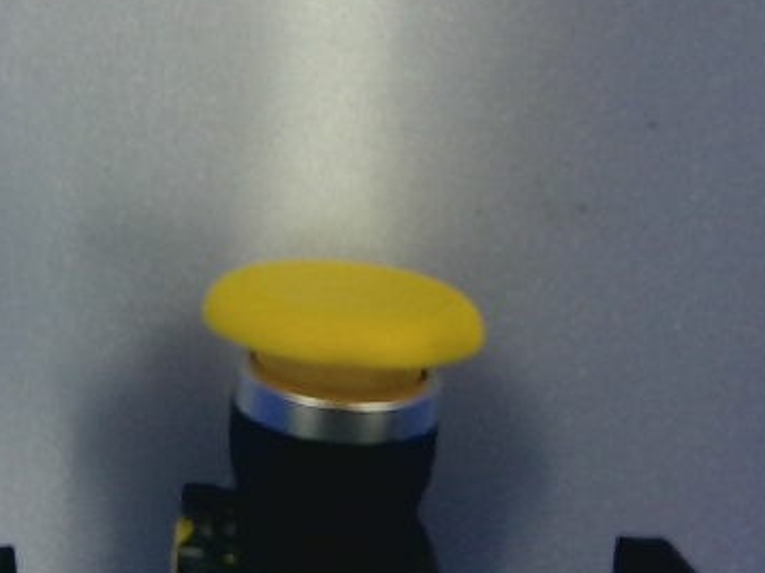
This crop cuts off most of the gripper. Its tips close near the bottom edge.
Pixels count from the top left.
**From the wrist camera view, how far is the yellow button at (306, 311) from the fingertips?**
47 millimetres.

